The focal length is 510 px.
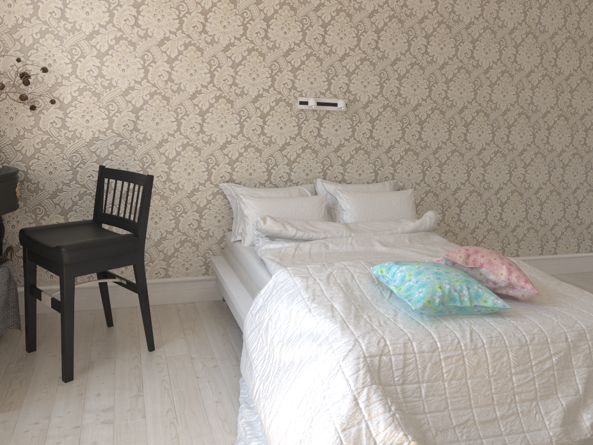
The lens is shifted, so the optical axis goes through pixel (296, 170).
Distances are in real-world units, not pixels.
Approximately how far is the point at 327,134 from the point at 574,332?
6.21 feet

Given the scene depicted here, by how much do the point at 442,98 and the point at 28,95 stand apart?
8.39 ft

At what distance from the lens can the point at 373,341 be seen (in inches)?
59.8

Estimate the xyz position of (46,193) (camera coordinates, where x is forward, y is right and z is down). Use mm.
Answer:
(2781, -1360, 124)

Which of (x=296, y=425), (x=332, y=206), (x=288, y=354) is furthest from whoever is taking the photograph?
(x=332, y=206)

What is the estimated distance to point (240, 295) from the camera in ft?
8.10

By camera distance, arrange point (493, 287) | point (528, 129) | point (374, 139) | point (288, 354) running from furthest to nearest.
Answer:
point (528, 129) → point (374, 139) → point (493, 287) → point (288, 354)

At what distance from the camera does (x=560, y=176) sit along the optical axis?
394 cm

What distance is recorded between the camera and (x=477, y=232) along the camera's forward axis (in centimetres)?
375

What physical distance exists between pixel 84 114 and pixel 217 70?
30.5 inches

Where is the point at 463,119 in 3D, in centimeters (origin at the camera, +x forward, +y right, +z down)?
(359, 118, -37)

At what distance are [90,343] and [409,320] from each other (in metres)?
1.64

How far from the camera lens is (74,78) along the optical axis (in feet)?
9.04

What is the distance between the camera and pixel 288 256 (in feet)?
8.04

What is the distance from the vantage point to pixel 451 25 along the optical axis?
137 inches

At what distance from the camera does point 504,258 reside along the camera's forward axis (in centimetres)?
196

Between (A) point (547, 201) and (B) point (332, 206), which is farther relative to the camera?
(A) point (547, 201)

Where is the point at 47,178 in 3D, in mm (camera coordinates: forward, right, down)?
(2771, -1352, 42)

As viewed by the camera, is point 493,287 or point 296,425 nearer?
point 296,425

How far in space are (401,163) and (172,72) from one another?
161 cm

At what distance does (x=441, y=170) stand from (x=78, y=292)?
8.05 ft

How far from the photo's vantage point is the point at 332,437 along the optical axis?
4.31 feet

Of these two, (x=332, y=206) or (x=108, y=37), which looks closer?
(x=108, y=37)
